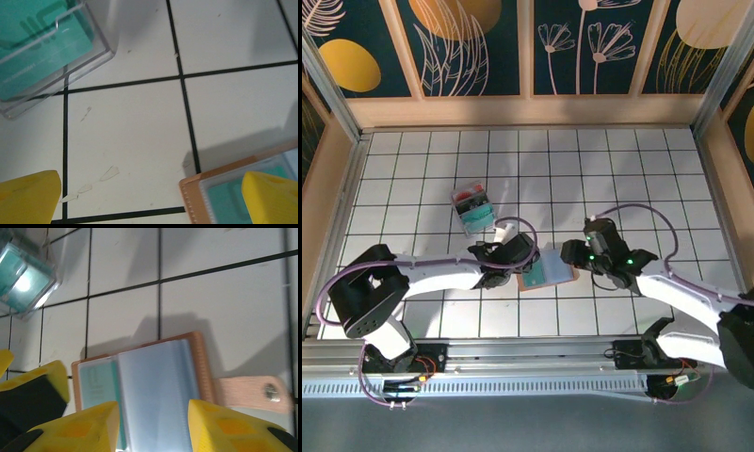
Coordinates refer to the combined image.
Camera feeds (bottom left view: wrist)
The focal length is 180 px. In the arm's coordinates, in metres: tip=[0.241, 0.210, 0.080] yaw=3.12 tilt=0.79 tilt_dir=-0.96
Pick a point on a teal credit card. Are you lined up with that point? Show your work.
Teal credit card: pixel (95, 382)
Where the gripper would land if lowered vertically: (192, 394)
Gap right in the image: about -0.107 m
Gap up in the image: about 0.009 m
Image right, in the arm's axes = (cos(yaw), sin(yaw)) = (cos(3.12), sin(3.12)) = (-1.000, 0.022)
Image up, in the arm's axes = (-sin(yaw), cos(yaw)) = (-0.022, -1.000)
Move = gap right * image right + gap up * image up = -0.107 * (-1.000, 0.022) + 0.009 * (-0.022, -1.000) = (0.107, -0.011) m
New position = tip + move = (0.241, 0.210) + (0.107, -0.011) = (0.348, 0.199) m
Distance to move = sqrt(0.107^2 + (-0.011)^2) = 0.108 m
Lined up (within 0.02 m)? 0.108 >= 0.02, so no
